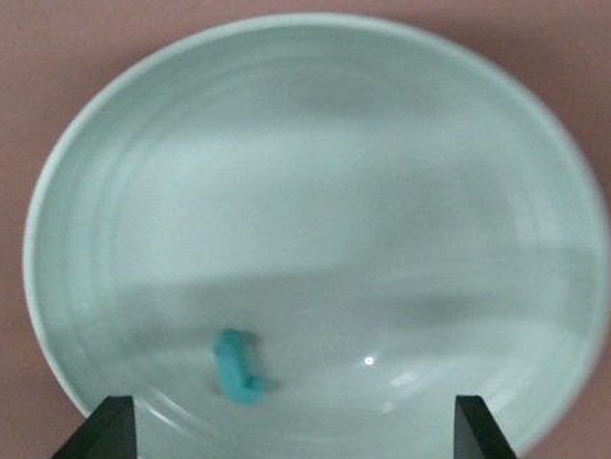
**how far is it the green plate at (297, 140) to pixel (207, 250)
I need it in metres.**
0.055

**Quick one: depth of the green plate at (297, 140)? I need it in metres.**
0.184

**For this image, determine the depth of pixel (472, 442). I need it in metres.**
0.130

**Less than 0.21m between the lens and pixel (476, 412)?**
Yep

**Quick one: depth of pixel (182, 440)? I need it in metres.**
0.227

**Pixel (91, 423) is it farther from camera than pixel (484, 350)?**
Nope

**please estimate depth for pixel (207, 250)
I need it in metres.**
0.204

